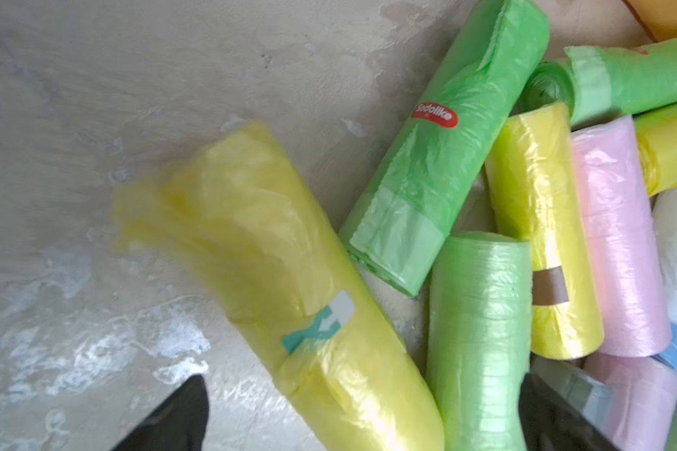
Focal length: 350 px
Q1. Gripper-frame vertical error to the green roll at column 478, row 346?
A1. 4.3 centimeters down

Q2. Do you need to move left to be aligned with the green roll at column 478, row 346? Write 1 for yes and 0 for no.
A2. 0

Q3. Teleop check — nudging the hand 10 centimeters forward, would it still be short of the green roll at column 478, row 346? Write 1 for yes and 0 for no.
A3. 0

